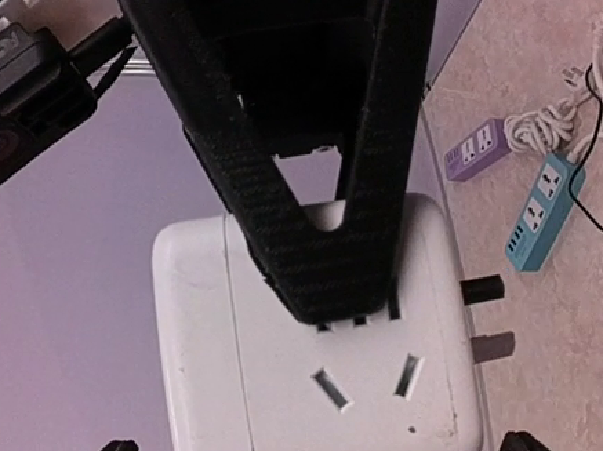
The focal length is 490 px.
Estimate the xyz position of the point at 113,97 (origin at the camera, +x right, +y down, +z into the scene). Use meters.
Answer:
(-0.362, -0.246, 0.872)

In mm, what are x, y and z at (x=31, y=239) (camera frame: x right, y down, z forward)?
(-438, 22, 708)

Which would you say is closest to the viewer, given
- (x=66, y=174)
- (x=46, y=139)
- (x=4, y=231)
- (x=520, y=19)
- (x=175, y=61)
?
(x=175, y=61)

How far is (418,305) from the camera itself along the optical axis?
86 millimetres

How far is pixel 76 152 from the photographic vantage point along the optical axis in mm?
798

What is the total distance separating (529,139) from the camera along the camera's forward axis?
553 mm

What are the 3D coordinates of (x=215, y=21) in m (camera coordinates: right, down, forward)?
(-0.016, -0.039, 0.086)

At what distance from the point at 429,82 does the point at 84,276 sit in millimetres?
767

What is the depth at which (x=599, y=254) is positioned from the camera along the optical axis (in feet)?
1.569

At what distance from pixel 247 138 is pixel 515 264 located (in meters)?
0.594

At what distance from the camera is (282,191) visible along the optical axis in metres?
0.081

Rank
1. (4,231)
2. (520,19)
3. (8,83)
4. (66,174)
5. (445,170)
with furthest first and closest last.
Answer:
(445,170) > (66,174) > (4,231) > (520,19) > (8,83)

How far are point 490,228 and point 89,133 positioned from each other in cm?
70.8

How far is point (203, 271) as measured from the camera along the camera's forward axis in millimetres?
87

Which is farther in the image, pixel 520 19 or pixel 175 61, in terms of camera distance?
pixel 520 19

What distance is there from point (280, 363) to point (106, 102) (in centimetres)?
89.9

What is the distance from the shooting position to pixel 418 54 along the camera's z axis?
8.4 centimetres

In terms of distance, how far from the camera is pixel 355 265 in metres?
0.082

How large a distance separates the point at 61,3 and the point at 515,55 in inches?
26.59

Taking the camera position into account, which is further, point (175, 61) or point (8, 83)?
point (8, 83)

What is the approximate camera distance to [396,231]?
0.083 m

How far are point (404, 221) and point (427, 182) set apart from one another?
0.848 meters

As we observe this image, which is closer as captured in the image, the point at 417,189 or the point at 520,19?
the point at 520,19
